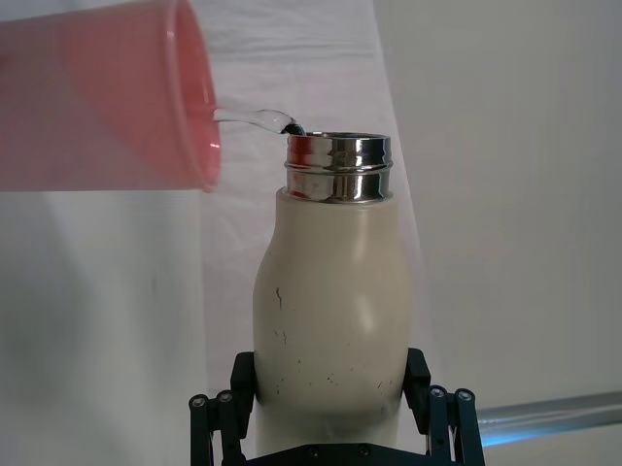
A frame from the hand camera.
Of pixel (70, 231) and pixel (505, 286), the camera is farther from pixel (505, 286).
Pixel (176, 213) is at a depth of 0.38 meters.
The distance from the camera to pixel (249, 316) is 0.52 meters.
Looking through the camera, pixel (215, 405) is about 0.15 meters away.
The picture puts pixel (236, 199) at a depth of 0.56 meters.
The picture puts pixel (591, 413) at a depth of 0.74 meters.
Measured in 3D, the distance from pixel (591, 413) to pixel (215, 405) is 0.87 meters.
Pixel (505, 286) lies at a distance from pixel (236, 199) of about 0.58 meters.
